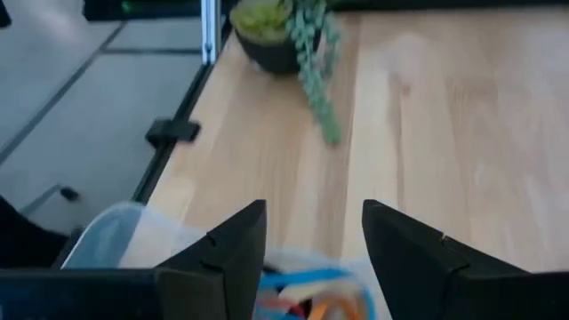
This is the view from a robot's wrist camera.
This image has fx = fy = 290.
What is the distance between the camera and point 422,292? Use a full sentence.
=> The estimated depth of point 422,292 from the camera is 68 millimeters.
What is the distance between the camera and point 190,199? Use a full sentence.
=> The estimated depth of point 190,199 from the camera is 264 millimeters.
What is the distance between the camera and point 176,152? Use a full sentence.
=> The estimated depth of point 176,152 from the camera is 299 millimeters.
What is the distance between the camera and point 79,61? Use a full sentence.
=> The estimated depth of point 79,61 from the camera is 1919 millimeters.
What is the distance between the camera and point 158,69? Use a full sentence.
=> The estimated depth of point 158,69 from the camera is 1733 millimeters.
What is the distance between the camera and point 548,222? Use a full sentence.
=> The estimated depth of point 548,222 from the camera is 210 millimeters.
